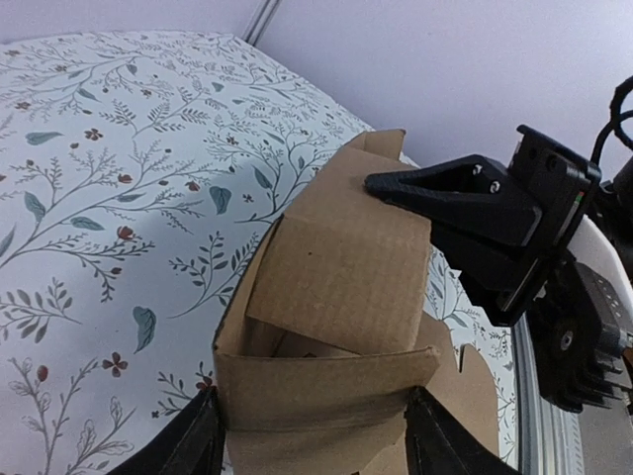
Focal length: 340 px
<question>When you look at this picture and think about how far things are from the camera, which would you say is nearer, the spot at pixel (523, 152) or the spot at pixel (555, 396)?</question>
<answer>The spot at pixel (555, 396)</answer>
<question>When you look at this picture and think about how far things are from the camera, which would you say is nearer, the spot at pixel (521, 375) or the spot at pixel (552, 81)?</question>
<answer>The spot at pixel (521, 375)</answer>
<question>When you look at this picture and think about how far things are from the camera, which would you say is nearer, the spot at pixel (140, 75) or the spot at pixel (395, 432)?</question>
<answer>The spot at pixel (395, 432)</answer>
